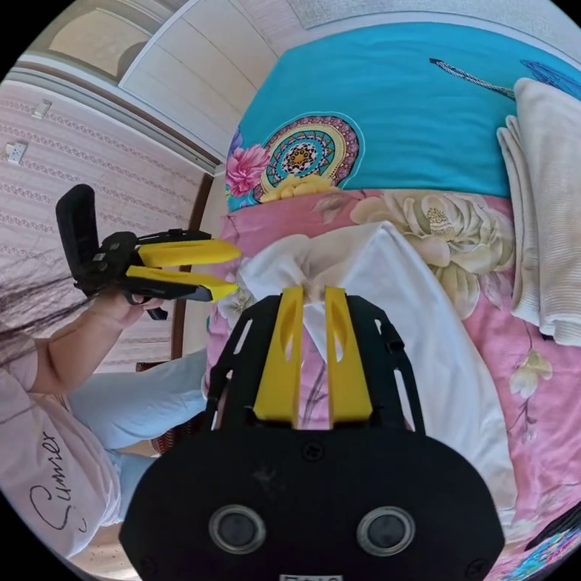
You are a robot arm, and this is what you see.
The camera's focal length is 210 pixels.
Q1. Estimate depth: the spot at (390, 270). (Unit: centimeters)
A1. The depth is 18.9 cm.

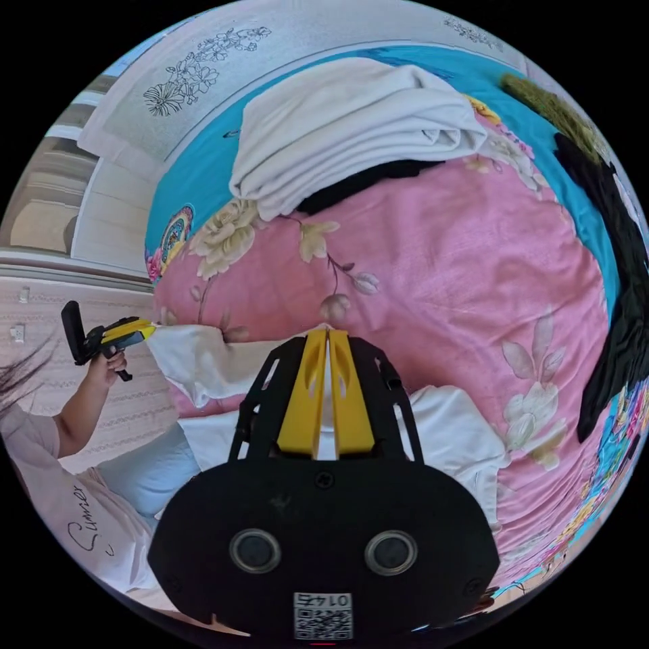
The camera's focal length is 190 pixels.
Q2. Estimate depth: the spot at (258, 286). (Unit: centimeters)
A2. The depth is 23.6 cm.

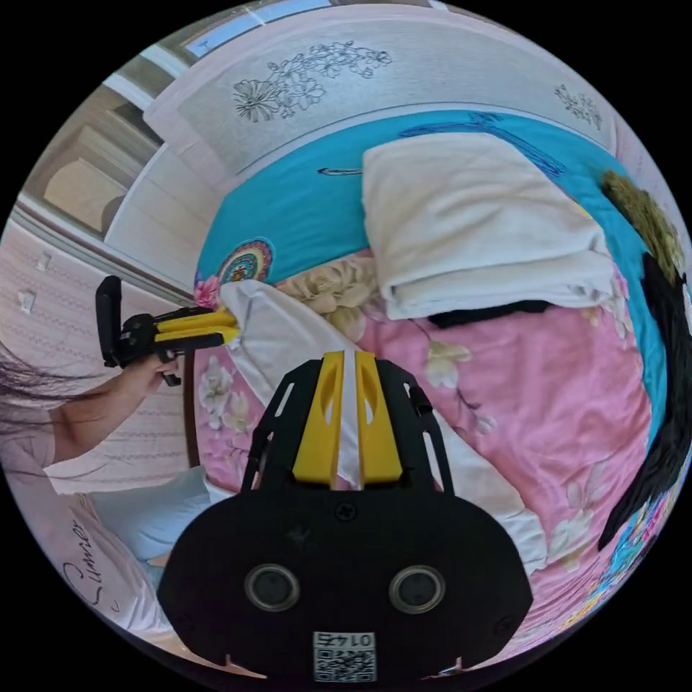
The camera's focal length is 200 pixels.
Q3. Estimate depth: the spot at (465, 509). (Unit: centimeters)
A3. The depth is 4.1 cm.

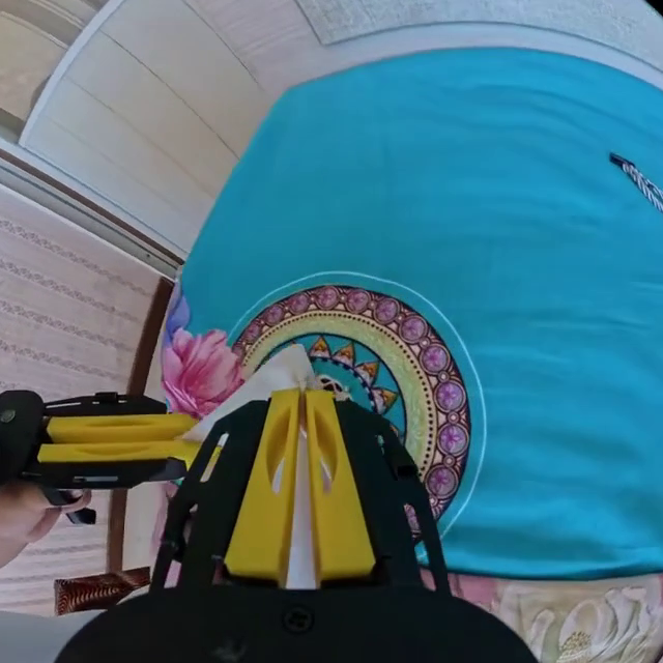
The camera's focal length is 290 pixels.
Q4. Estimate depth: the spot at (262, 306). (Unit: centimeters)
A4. The depth is 20.7 cm.

